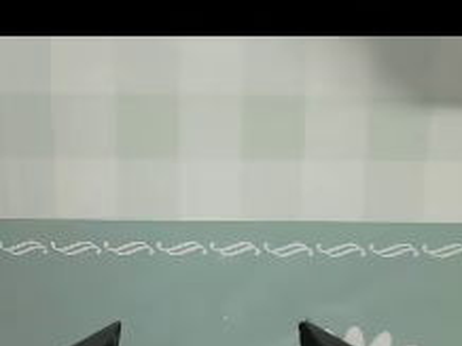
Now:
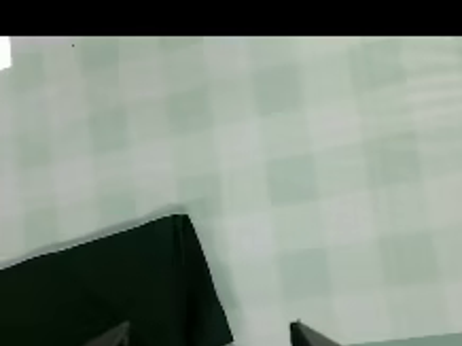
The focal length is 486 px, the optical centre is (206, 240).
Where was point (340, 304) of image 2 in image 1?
[412, 181]
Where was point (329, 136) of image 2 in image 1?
out of view
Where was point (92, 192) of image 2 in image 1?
out of view
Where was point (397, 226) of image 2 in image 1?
out of view
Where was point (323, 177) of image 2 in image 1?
out of view
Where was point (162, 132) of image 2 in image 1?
out of view
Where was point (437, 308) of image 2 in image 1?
out of view
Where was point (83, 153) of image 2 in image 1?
out of view
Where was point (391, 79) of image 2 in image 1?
out of view
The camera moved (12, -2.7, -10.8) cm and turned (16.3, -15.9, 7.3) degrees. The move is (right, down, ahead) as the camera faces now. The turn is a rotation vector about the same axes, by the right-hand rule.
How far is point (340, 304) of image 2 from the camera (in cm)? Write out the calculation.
In image 1: (412, 181)
Lens distortion: small
Corrected for the turn = (412, 181) rotated by (-16.3, 15.9, -7.3) degrees = (595, 282)
Parallax in x = 595 - 340 = 255 px
Pixels from centre = 595 - 206 = 389 px
Depth = (focal length · move right - pixels from centre · move ahead) / parallax = (486 · 12 - 389 · (-10.8)) / 255 = (5832 - (-4201.2)) / 255 = 10033.2 / 255 = 39.3 cm
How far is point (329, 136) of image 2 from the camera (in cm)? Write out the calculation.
In image 1: out of view, so can't triangulate
Estimated depth ≈ 40.2 cm
